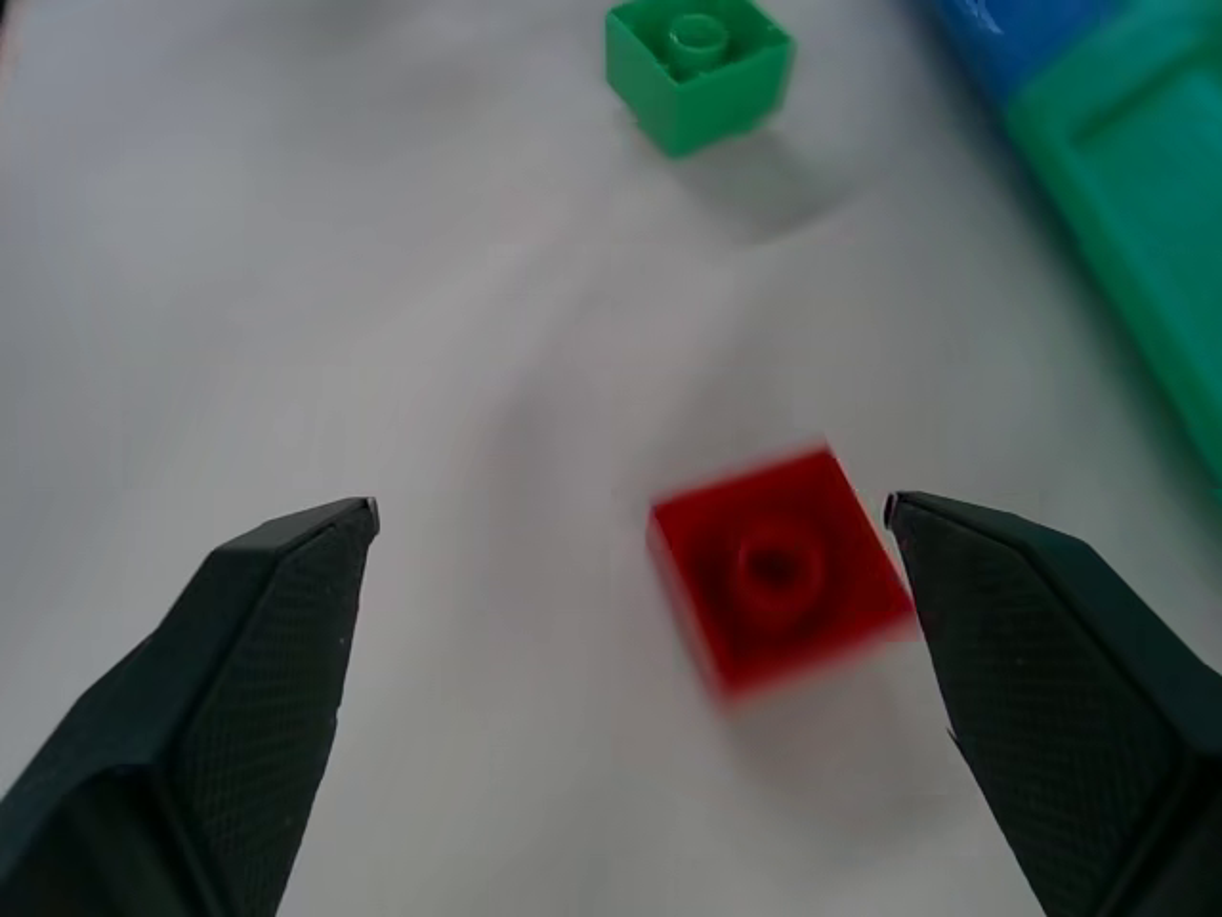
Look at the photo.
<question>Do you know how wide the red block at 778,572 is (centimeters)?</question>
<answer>3.6 cm</answer>
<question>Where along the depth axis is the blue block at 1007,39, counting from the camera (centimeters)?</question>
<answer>14.6 cm</answer>
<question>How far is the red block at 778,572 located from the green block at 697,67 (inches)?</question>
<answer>4.6 in</answer>
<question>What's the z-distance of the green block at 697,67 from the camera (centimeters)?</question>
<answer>17.0 cm</answer>
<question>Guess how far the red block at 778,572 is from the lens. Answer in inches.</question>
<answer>4.9 in</answer>
